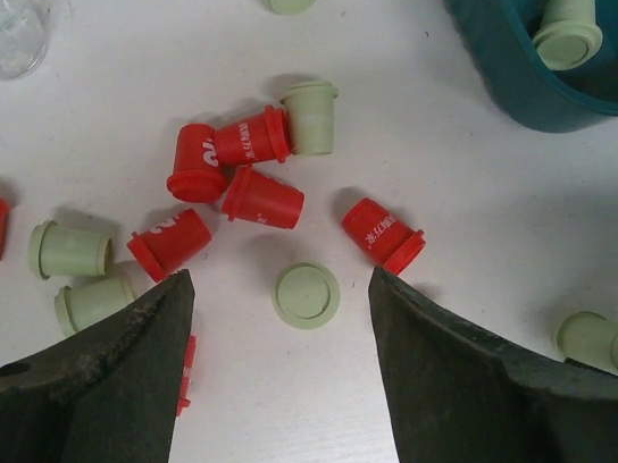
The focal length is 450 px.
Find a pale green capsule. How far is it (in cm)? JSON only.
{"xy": [307, 295], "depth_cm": 23.4}
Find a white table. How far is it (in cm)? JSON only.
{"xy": [176, 43], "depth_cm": 30.7}
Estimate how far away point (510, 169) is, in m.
0.280
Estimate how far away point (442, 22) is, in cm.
29.9
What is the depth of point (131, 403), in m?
0.087
